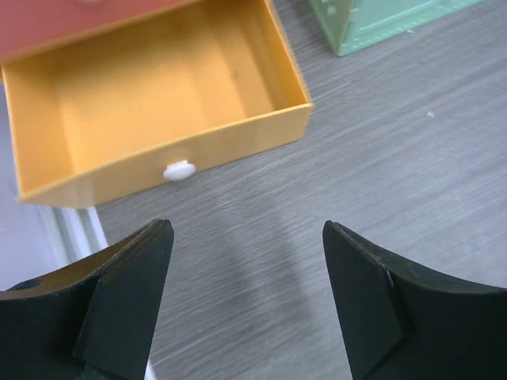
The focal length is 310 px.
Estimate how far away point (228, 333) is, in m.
0.218
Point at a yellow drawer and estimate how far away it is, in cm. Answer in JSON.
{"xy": [196, 83], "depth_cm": 25.6}
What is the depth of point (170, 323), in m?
0.222
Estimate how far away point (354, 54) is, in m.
0.251
